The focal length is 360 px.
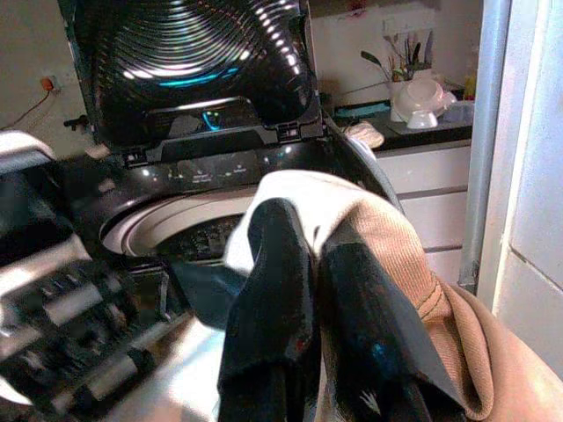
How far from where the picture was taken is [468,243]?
1.235ft

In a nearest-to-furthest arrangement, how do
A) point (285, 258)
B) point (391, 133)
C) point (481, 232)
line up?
point (285, 258), point (481, 232), point (391, 133)

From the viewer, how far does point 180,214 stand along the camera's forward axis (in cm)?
79.3

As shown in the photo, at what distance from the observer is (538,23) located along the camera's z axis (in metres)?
0.258

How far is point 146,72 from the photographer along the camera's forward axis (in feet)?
2.073

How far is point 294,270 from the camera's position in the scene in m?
0.066

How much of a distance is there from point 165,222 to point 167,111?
237 mm

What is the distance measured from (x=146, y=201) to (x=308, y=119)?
36.3 cm

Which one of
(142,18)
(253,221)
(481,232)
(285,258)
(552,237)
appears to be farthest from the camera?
(142,18)

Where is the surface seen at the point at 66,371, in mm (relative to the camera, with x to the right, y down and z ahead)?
(-82, 66, 137)

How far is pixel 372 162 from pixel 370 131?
19.55 inches

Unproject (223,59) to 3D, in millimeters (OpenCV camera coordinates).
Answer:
(-99, -258, 637)

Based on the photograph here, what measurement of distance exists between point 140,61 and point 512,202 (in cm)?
61.0

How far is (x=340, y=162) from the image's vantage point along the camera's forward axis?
61.4 centimetres

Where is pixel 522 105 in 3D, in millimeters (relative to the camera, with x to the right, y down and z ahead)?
(197, -78, 283)

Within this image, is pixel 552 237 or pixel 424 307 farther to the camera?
pixel 552 237

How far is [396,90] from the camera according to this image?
112.4 centimetres

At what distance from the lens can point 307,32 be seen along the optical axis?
0.653 m

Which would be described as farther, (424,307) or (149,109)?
(149,109)

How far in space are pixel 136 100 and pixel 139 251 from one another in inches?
11.21

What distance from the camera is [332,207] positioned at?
0.087 m

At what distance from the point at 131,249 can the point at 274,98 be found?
397 millimetres

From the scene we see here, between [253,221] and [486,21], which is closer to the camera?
[253,221]
